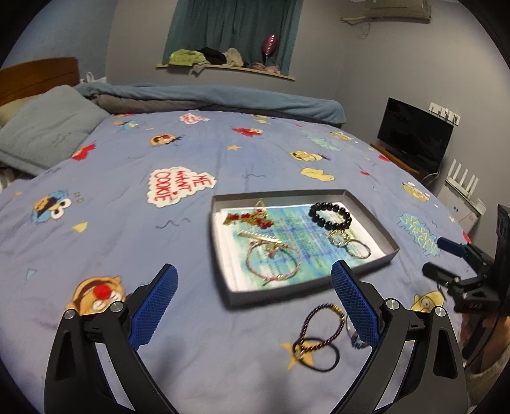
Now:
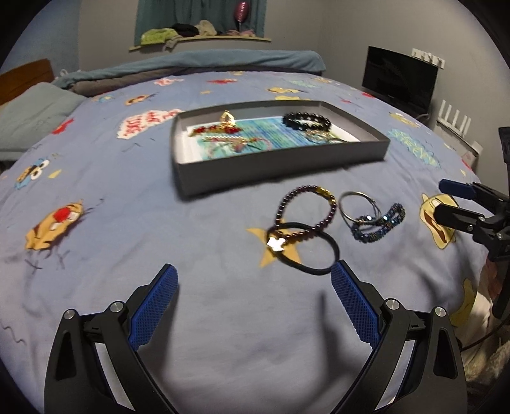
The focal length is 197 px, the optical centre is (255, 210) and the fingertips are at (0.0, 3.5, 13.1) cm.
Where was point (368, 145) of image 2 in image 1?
[380, 259]
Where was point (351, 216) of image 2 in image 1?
[352, 330]
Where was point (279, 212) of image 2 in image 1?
[303, 329]
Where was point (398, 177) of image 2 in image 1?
[397, 283]
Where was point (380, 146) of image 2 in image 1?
[390, 256]
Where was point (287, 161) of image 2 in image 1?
[314, 283]
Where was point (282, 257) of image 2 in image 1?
[301, 361]
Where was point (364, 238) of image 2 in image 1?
[358, 345]
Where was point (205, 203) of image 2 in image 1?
[247, 316]
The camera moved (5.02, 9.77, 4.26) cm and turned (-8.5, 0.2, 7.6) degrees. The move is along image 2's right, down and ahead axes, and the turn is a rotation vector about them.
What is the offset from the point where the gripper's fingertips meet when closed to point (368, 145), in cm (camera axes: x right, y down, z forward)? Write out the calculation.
In image 1: (380, 259)
Lens distortion: too large to triangulate
Depth by eye ≈ 21.8 cm
Right of the camera ≈ 14.9 cm
Down from the camera ≈ -8.6 cm
From the fingertips = (right, down, depth) - fingertips = (14.9, -8.6, 21.8) - (0.0, 3.5, 13.1) = (14.9, -12.1, 8.7) cm
Between the fingers? no
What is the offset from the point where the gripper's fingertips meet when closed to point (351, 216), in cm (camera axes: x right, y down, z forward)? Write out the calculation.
In image 1: (352, 330)
Lens distortion: too large to triangulate
Depth by eye ≈ 17.0 cm
Right of the camera ≈ 9.1 cm
Down from the camera ≈ 0.5 cm
From the fingertips = (right, down, depth) - fingertips = (9.1, 0.5, 17.0) - (0.0, 3.5, 13.1) = (9.1, -3.0, 3.9) cm
Between the fingers? no
